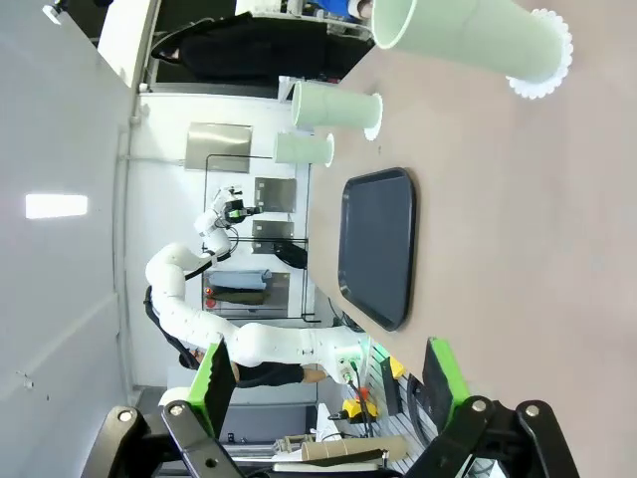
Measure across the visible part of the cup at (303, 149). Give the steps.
Actual size ≈ 7.2 cm
Edges: (303, 162), (304, 136)
Apparent size = √((304 − 303)² + (162 − 136)²) = 26 px
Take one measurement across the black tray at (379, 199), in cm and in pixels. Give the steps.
Actual size ≈ 26.5 cm
Edges: (372, 319), (380, 172)
Apparent size = √((380 − 372)² + (319 − 172)²) = 147 px
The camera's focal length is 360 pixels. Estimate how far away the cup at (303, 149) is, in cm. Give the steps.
Depth = focal length × actual size ÷ apparent size = 360 × 7.2 ÷ 26 = 99.7 cm
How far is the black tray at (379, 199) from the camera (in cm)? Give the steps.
Depth = focal length × actual size ÷ apparent size = 360 × 26.5 ÷ 147 = 64.9 cm
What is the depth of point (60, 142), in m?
2.242
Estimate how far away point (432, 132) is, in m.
0.473
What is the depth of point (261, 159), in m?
4.258
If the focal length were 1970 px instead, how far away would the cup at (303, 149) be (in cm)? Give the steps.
Depth = focal length × actual size ÷ apparent size = 1970 × 7.2 ÷ 26 = 545.5 cm
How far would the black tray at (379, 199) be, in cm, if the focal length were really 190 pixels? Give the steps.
Depth = focal length × actual size ÷ apparent size = 190 × 26.5 ÷ 147 = 34.3 cm
